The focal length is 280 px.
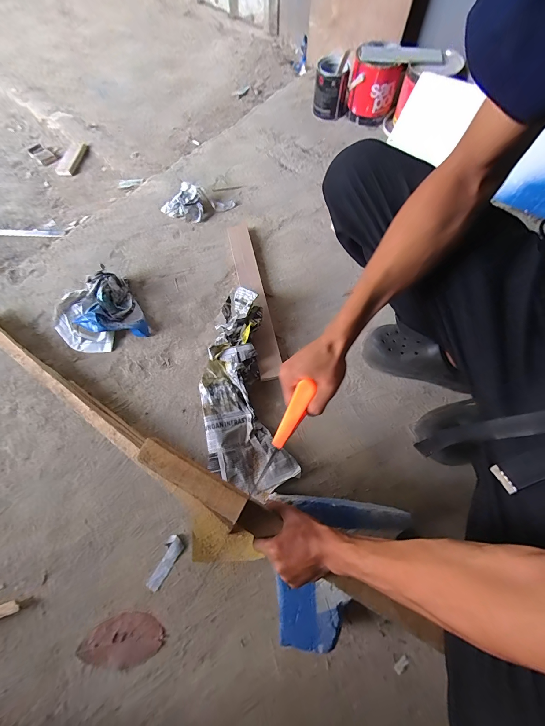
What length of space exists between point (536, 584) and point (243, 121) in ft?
4.670

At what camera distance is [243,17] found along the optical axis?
1.508 meters

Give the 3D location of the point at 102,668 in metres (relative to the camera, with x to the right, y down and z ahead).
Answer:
(-0.283, 0.508, 0.473)

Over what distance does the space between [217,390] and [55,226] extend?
2.594 feet

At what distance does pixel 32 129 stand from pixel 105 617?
1594 millimetres

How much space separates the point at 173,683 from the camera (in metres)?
0.467

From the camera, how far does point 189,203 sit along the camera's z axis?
821 mm

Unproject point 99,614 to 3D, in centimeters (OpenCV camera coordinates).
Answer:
(-30.3, 44.2, 49.9)

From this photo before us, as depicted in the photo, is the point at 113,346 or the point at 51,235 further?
the point at 51,235

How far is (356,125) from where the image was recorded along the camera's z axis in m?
1.022

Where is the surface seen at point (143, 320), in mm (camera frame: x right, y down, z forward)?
(-317, -105, 699)

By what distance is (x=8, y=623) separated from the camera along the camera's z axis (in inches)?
19.56

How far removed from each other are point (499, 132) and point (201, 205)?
2.474 feet

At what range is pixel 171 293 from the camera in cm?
75.0

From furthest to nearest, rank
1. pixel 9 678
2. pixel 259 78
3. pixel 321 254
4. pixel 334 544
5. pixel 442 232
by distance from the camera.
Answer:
pixel 259 78, pixel 321 254, pixel 9 678, pixel 334 544, pixel 442 232

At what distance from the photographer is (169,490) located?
0.538m

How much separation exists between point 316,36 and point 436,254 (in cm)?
135.3

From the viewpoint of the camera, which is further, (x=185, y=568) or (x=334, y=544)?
(x=185, y=568)

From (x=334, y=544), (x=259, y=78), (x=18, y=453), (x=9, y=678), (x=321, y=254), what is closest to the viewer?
(x=334, y=544)

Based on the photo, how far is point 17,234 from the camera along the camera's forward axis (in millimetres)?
866

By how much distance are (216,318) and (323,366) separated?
1.469 feet

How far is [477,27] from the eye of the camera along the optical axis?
23.7 centimetres

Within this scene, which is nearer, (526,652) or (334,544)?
(526,652)
